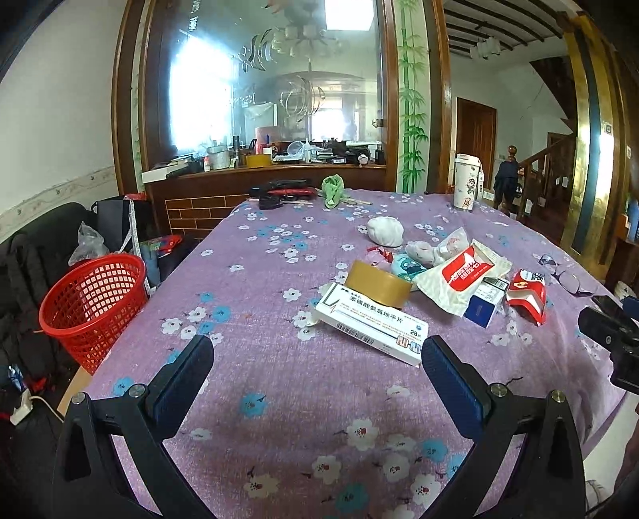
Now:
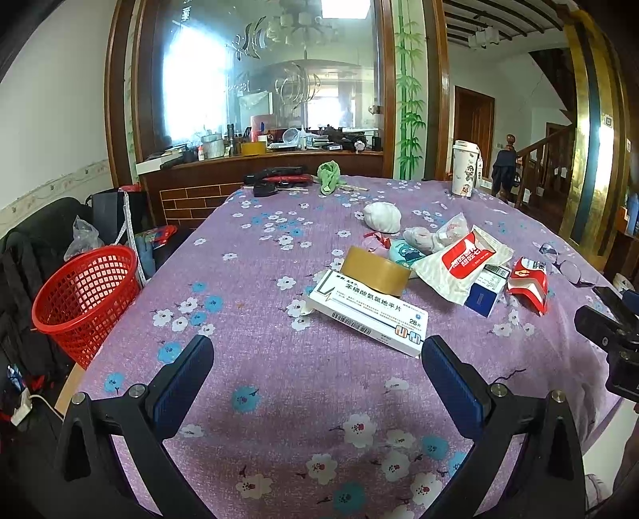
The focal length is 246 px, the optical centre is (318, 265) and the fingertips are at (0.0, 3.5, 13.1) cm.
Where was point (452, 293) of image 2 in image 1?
[452, 305]
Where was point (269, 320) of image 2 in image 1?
[276, 330]
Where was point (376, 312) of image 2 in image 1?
[378, 324]
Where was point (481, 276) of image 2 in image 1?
[479, 289]
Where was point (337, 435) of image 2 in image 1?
[341, 438]
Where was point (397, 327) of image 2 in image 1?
[399, 337]
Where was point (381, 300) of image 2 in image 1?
[383, 312]
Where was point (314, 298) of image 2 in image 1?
[319, 310]
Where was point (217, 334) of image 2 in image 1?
[225, 343]
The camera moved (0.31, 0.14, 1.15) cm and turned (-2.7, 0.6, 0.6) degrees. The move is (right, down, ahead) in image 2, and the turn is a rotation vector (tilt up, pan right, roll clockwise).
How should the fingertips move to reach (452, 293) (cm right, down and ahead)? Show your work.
In image 1: (452, 305)
Lens distortion: too large to triangulate
Depth by eye ≈ 22.5 cm
Right of the camera ≈ 13.9 cm
Down from the camera ≈ 2.8 cm
From the fingertips = (right, down, depth) - fingertips = (13.9, 2.8, 22.5) - (0.0, 3.5, 13.1) = (13.9, -0.7, 9.4) cm
Would closing now pinch that exact spot? no
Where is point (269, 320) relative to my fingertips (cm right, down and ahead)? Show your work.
In image 1: (276, 330)
Lens distortion: small
Corrected for the turn = (276, 330) rotated by (2.7, -0.6, -0.6) degrees = (274, 318)
Disparity in x = 274 - 269 = 5 px, too small to triangulate
Depth by eye ≈ 24.0 cm
Right of the camera ≈ -4.9 cm
Down from the camera ≈ 5.5 cm
From the fingertips = (right, down, depth) - fingertips = (-4.9, 5.5, 24.0) - (0.0, 3.5, 13.1) = (-4.9, 2.0, 10.9) cm
Would closing now pinch that exact spot? no
